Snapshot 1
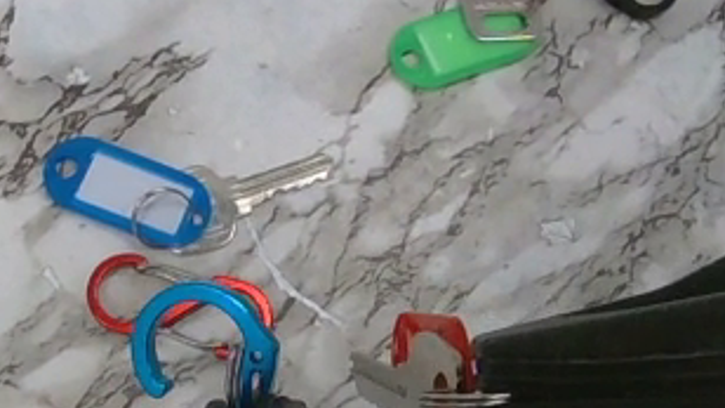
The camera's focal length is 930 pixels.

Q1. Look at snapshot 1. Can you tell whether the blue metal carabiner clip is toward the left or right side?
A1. left

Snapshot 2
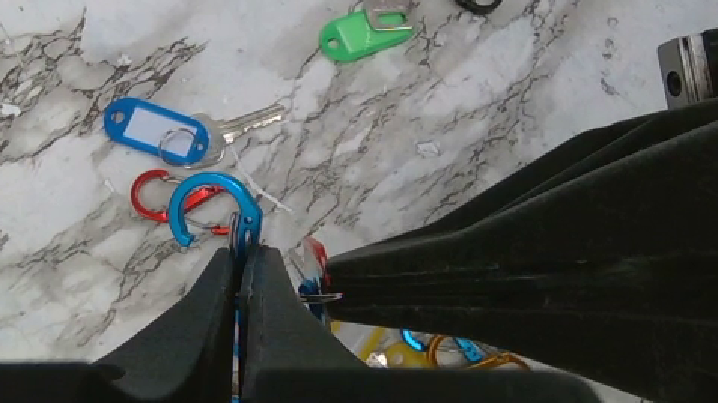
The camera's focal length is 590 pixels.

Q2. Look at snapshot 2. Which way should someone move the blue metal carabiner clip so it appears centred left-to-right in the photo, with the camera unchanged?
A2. right

